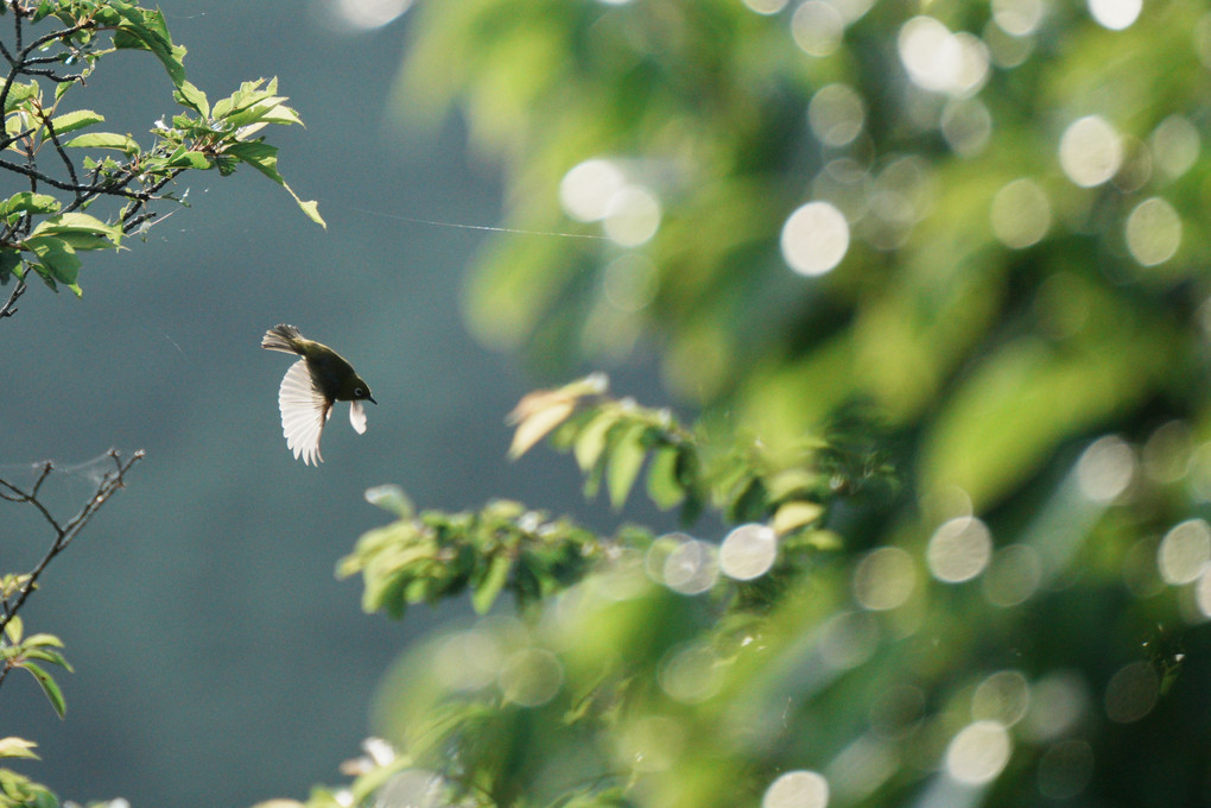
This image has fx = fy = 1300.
[request] The sunlit leaf at (x=623, y=462) is how far from the flying bird at (x=314, y=390)?
[reply] The distance from the flying bird at (x=314, y=390) to the sunlit leaf at (x=623, y=462) is 204 mm.
[request] how far is it the green leaf at (x=270, y=170) to the spot at (x=1075, y=342)
[reply] The 3D distance between the green leaf at (x=270, y=170) and the spot at (x=1075, y=342) comes to 556 mm.
[request] For the flying bird and the spot at (x=1075, y=342), whose distance to the camera is larger?
[reply] Of the flying bird and the spot at (x=1075, y=342), the one with the larger depth is the flying bird.
